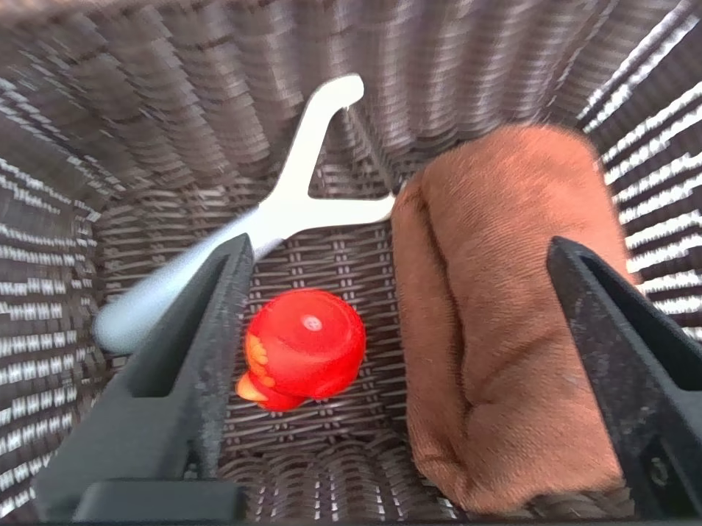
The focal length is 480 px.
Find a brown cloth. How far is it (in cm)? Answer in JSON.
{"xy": [511, 446], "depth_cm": 14.1}
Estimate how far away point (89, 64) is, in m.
0.155
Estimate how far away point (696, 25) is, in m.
0.167
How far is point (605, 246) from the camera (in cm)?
16.3
